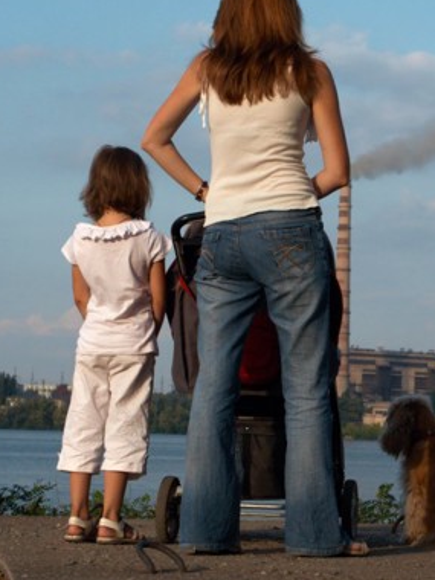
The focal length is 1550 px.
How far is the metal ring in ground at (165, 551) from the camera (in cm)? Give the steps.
Opposite edges: (135, 541), (187, 572)
True size ≈ 19.1 cm
Apparent size = √((187 - 135)² + (572 - 541)²) = 61 px
Depth = focal length · true size / apparent size = 1550 · 19.1 / 61 = 485.3 cm
